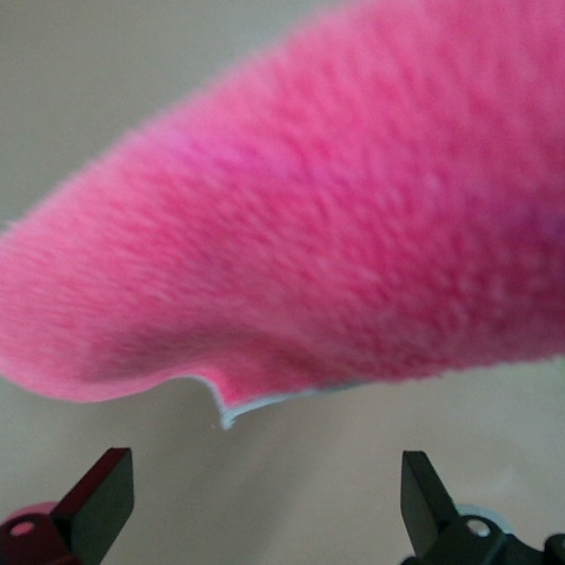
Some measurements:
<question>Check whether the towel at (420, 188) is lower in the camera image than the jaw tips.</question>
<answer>No.</answer>
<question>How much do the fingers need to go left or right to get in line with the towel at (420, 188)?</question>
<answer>That's 4.1 centimetres to the right.</answer>
